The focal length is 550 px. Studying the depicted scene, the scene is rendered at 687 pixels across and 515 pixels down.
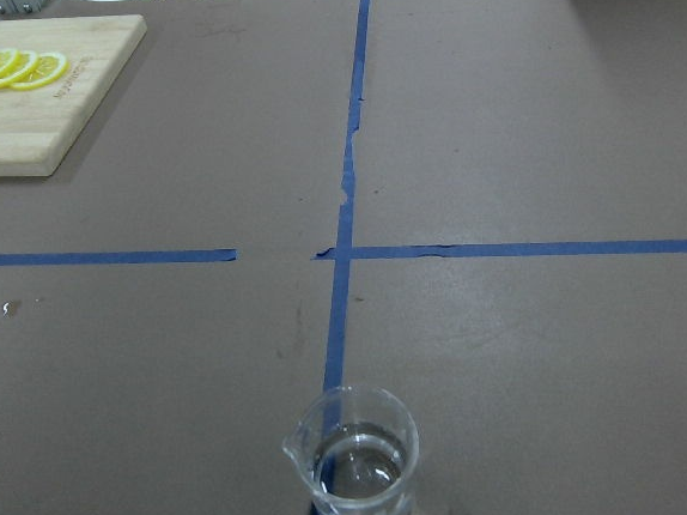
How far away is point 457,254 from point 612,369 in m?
0.110

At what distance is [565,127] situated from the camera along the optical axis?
42.4 cm

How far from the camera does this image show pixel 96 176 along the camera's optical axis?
0.437m

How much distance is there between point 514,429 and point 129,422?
7.85 inches

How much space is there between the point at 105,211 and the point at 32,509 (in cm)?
21.0

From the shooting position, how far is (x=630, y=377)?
0.941 ft

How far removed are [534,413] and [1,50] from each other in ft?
1.854

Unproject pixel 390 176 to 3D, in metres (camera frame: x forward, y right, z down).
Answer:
(0.406, 0.035, -0.060)

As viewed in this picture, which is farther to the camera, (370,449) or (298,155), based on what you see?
(298,155)

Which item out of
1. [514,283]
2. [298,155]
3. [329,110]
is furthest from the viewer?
[329,110]

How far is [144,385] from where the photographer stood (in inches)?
12.22

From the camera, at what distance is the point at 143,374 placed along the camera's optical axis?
31.5cm

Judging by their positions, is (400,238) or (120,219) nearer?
(400,238)

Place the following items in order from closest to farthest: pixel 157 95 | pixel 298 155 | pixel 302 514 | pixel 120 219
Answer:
pixel 302 514 → pixel 120 219 → pixel 298 155 → pixel 157 95

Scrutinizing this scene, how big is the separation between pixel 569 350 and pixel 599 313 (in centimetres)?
3.2

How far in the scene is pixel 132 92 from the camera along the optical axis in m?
0.513

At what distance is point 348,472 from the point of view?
26.6cm

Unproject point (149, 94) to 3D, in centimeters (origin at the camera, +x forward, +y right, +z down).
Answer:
(51.0, -17.9, -15.1)

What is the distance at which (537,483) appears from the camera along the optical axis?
0.845 feet

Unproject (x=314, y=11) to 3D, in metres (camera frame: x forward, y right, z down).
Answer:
(0.588, -0.031, -0.263)

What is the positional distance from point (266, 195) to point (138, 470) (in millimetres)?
202

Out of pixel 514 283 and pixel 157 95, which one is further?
pixel 157 95

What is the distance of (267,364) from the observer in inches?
12.27
